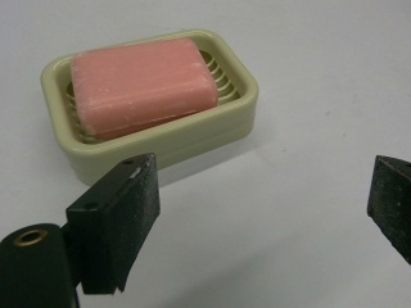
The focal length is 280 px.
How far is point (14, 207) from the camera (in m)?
0.153
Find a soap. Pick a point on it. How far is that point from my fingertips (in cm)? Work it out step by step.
Where the fingertips would meet: at (260, 172), depth ≈ 11.4 cm
Soap: at (140, 82), depth ≈ 15.3 cm
Forward = object depth − fingertip depth = 15.3 − 11.4 = 3.9 cm
Right of the fingertips ≈ -6.2 cm
Down from the fingertips ≈ -4.7 cm
Total distance = √(forward² + right² + down²) = √(3.9² + (-6.2)² + (-4.7)²) = 8.7 cm
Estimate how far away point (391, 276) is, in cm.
15.6
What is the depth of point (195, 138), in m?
0.170
